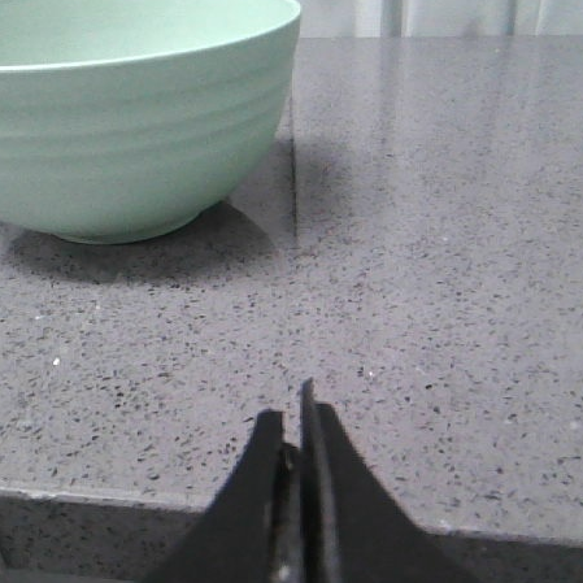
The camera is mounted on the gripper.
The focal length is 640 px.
Question: Which way and how far, horizontally and vertically, to line the fingers up with the bowl at (x=88, y=114) (cm)? Answer in JSON. Positive means right and up.
Answer: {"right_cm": -7.4, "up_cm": 4.6}

Question: depth of the bowl at (x=88, y=114)
Give it in cm. Answer in JSON.
Answer: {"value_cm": 23.0}

